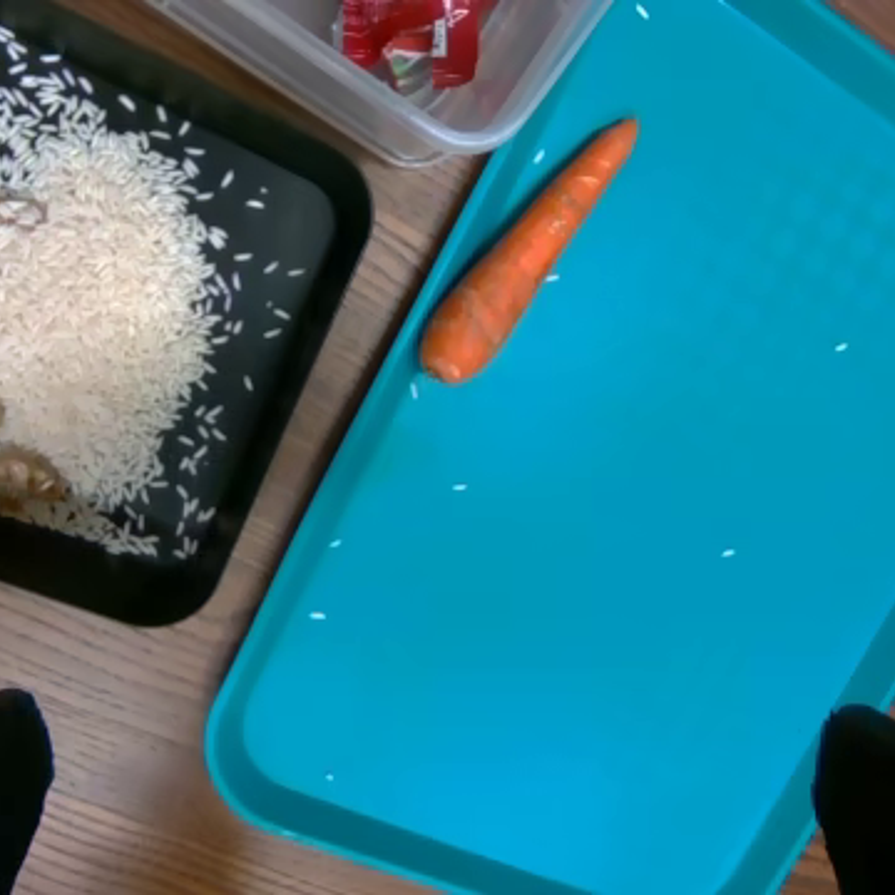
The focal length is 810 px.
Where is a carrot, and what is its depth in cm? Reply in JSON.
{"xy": [478, 312], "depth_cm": 30.5}
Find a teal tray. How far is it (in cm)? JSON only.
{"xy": [640, 543], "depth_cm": 36.6}
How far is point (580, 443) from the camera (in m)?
0.35
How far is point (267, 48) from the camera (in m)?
0.25
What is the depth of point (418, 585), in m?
0.35
